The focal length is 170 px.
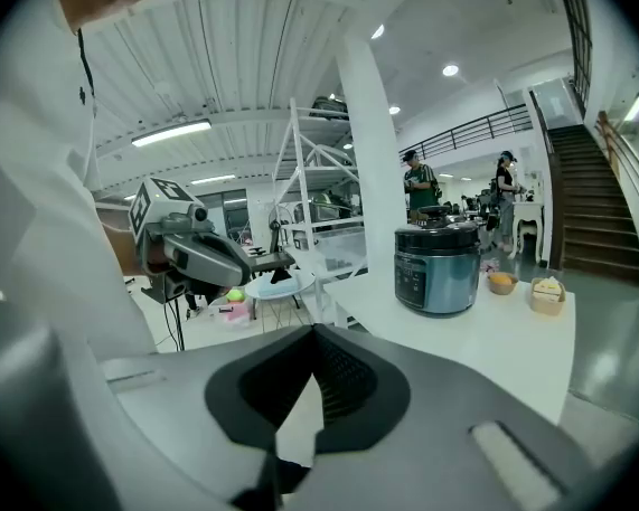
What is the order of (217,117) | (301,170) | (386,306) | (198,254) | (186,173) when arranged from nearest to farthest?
(198,254), (386,306), (301,170), (217,117), (186,173)

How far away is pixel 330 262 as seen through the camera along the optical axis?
1.468 meters

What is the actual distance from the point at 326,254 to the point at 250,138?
3.267m

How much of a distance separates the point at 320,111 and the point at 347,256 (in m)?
1.245

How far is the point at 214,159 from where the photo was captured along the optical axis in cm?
353.7

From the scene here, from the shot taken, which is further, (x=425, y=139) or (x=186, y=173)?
(x=425, y=139)

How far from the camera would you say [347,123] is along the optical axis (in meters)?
1.216

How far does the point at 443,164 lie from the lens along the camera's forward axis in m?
5.107

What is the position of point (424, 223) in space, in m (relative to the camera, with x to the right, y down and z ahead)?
(0.305, -0.091, 0.441)

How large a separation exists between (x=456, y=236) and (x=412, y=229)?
11.9cm

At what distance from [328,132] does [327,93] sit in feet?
3.144

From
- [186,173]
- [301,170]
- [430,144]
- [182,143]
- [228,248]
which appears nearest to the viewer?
[228,248]

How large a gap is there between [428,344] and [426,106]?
822.1 cm

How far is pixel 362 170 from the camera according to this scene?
118.8 centimetres

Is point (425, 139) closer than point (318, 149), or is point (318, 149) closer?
point (318, 149)

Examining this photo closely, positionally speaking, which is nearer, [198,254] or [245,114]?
[198,254]

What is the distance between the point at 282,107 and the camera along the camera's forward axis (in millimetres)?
2132

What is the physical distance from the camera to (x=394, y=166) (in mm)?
1102

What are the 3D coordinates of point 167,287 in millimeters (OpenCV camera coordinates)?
(-204, 47, 180)

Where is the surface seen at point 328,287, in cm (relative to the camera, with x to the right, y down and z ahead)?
(4.1, 14.8, 76.2)

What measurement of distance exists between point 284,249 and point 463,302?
8.149ft

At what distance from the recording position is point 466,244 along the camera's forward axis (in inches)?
13.42

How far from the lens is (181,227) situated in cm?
17.9
